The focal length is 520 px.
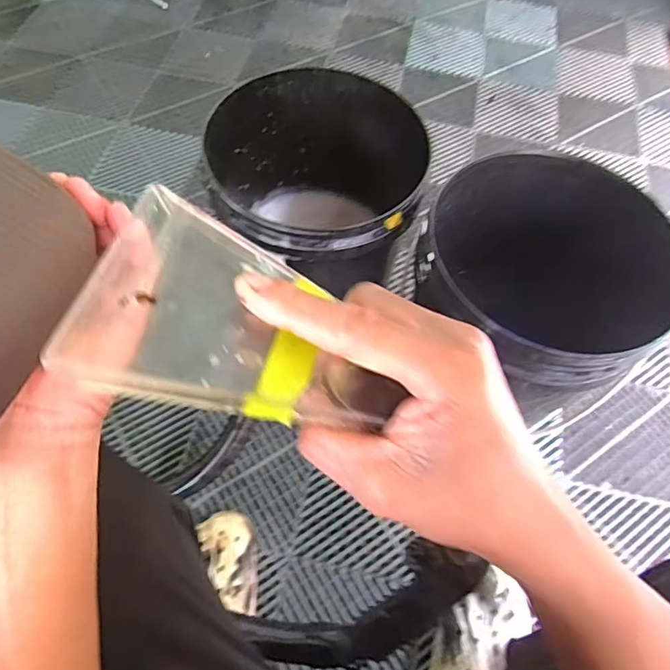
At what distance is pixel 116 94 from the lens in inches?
46.72

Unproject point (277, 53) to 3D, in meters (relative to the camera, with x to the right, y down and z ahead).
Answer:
(-0.147, -0.716, 1.279)

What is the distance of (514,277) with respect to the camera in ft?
2.657

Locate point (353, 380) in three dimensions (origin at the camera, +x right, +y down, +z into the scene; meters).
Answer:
(0.008, 0.019, 0.222)

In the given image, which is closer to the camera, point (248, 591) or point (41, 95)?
point (248, 591)

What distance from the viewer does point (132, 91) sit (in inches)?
47.18

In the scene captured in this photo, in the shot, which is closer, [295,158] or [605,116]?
[295,158]

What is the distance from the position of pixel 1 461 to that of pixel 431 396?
0.632 ft

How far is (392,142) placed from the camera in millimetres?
753

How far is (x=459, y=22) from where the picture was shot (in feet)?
4.536

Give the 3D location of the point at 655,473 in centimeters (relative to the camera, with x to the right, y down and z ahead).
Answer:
(52.1, 22.3, 84.6)

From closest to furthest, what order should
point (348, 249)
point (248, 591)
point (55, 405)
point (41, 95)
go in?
1. point (55, 405)
2. point (348, 249)
3. point (248, 591)
4. point (41, 95)

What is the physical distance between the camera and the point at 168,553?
375mm

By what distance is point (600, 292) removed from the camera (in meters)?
0.711

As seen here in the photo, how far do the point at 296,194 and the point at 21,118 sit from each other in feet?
2.319

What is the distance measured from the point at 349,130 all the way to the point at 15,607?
733 mm

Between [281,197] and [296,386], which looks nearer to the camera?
[296,386]

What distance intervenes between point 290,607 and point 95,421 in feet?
1.957

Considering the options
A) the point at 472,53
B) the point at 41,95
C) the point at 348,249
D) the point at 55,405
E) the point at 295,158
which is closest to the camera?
the point at 55,405

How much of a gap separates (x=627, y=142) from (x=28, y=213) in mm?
1328

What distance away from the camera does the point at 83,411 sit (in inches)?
9.70

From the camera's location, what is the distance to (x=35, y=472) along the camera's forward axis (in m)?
0.237

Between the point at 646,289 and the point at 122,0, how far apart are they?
1.476m
